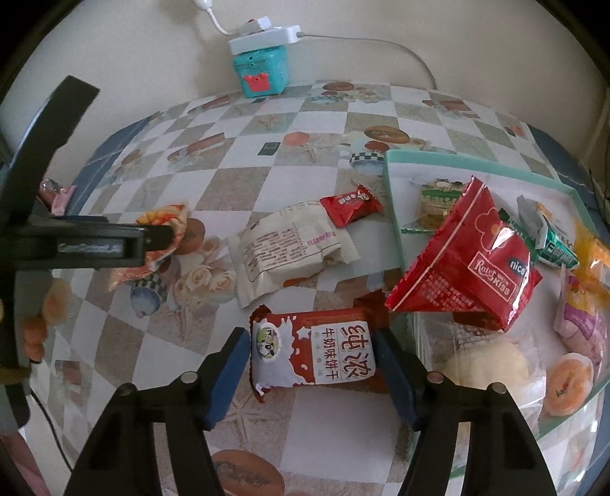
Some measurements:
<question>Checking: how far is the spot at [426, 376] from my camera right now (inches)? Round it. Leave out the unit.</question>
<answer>3</answer>
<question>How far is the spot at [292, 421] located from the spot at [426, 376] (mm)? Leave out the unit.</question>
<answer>90</answer>
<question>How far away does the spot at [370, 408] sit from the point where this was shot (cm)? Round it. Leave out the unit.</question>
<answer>12</answer>
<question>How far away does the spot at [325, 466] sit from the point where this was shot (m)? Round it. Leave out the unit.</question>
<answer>0.10</answer>
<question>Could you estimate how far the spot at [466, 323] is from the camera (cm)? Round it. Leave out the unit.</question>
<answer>9</answer>
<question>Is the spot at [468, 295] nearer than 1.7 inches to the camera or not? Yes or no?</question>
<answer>No</answer>
